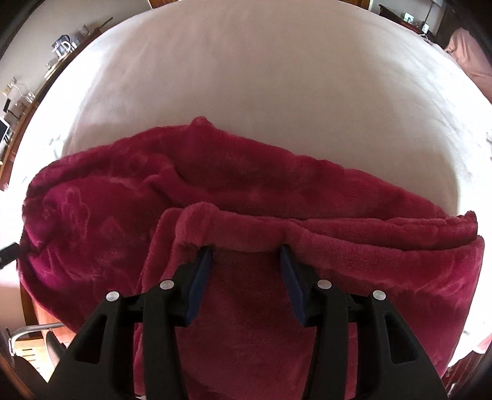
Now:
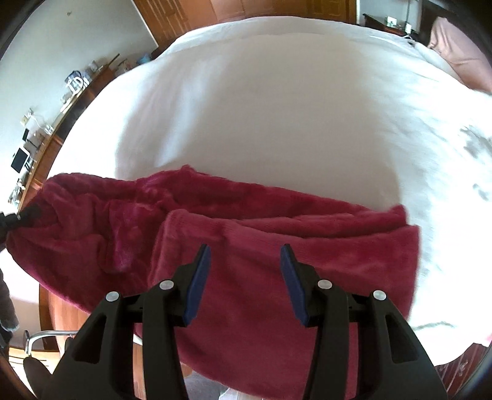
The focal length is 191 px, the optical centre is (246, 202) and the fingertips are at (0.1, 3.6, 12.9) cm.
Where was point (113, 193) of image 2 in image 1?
[80, 166]
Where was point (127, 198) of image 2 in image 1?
[98, 170]
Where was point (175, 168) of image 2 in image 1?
[179, 123]
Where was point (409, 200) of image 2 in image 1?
[464, 204]
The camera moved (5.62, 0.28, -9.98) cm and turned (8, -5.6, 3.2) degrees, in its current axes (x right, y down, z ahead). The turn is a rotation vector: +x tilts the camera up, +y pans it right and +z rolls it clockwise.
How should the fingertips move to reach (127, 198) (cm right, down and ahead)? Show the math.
Match in image 1: (98, 170)
Lens distortion: too large to triangulate
Depth by eye ≈ 24.7 cm
Right of the camera ≈ -17.9 cm
Down from the camera ≈ -0.6 cm
From the fingertips = (right, down, depth) - fingertips = (-17.9, -0.6, 24.7) - (0.1, 3.6, 12.9) = (-18.0, -4.2, 11.8) cm
If I closed now, would that point be between the fingertips? no
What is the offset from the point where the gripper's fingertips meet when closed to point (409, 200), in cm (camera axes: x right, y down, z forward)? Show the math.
Match in image 1: (464, 204)
Lens distortion: too large to triangulate
Depth by eye ≈ 19.1 cm
Right of the camera ≈ 22.4 cm
Down from the camera ≈ -0.3 cm
From the fingertips = (right, down, depth) - fingertips = (22.4, -0.3, 19.1) - (0.1, 3.6, 12.9) = (22.3, -3.9, 6.2) cm
If I closed now, would that point be between the fingertips? no
